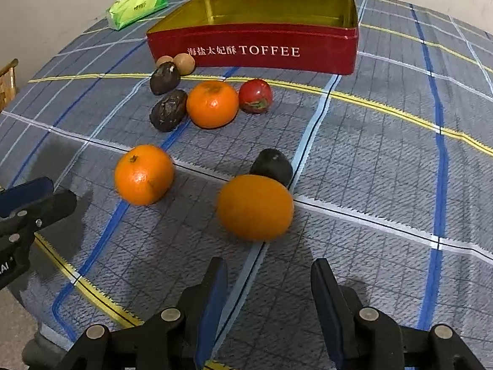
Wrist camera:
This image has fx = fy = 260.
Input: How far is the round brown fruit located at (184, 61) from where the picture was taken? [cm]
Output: 23.4 centimeters
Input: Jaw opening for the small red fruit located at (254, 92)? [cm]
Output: 2.6 centimeters
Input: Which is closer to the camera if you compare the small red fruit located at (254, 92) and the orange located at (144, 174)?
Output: the orange
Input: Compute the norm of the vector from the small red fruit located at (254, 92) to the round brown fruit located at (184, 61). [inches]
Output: 4.3 inches
